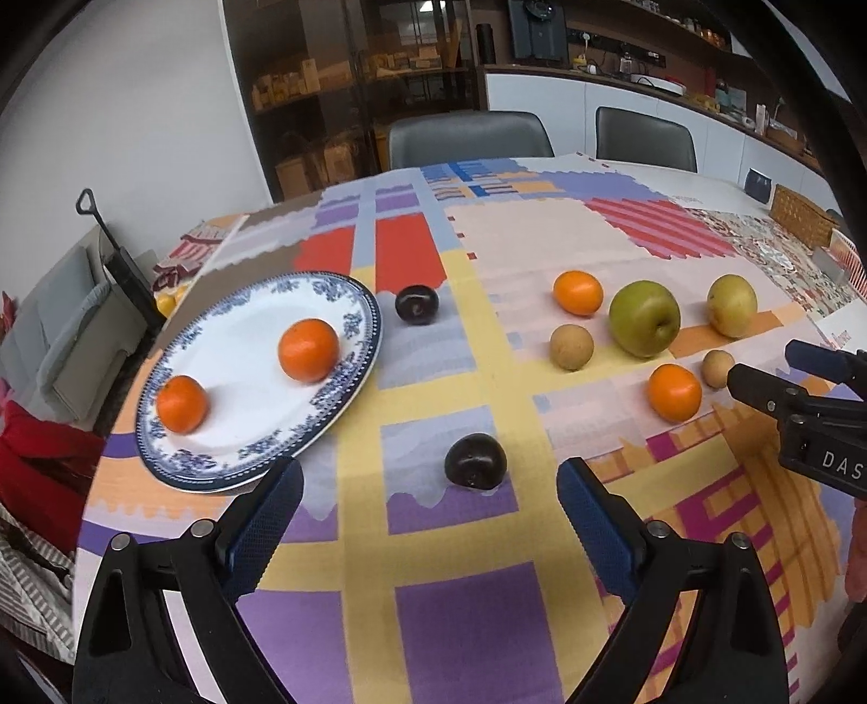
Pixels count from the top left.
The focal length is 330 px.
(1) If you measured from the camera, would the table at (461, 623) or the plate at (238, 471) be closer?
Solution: table
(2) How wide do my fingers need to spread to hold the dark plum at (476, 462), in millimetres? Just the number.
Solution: 28
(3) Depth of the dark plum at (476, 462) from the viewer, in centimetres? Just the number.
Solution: 13.9
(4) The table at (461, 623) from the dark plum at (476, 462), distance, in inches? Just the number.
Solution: 2.9
